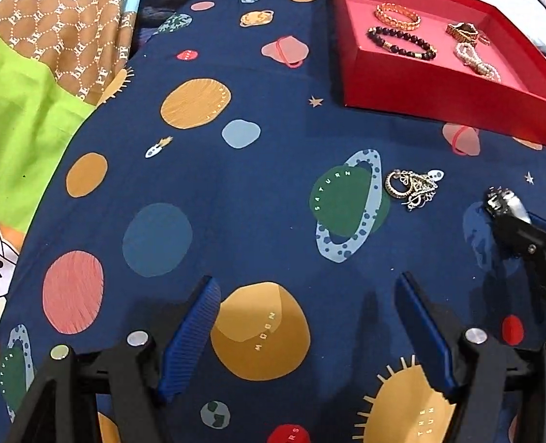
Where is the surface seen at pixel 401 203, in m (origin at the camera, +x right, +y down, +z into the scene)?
(0.074, -0.010, 0.161)

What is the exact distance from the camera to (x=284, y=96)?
200mm

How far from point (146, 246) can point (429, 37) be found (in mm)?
343

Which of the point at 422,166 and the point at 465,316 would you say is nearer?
the point at 465,316

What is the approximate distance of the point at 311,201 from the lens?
0.16m

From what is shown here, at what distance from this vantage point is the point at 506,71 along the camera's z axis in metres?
0.24

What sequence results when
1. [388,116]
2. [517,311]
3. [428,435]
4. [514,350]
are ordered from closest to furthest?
[514,350] → [428,435] → [517,311] → [388,116]

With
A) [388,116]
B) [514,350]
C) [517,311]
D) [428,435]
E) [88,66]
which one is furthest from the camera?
[88,66]

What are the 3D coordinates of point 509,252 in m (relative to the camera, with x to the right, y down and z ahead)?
(0.150, 0.023, 0.146)

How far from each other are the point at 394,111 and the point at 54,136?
11.84 inches

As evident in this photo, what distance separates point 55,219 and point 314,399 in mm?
181

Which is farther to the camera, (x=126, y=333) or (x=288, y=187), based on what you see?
(x=288, y=187)

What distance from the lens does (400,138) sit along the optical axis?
183 mm

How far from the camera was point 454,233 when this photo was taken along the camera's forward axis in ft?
0.50

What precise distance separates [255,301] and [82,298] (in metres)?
0.10

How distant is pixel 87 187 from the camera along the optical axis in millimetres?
166

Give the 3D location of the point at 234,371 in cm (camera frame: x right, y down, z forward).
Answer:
(-1.9, 6.9, 12.4)

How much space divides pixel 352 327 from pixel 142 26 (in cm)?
53.1

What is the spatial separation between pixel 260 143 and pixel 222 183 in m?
0.04

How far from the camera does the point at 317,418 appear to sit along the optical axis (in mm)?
113

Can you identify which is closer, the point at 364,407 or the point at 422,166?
the point at 364,407

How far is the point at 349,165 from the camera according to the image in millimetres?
173

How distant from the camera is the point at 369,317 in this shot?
0.13 metres
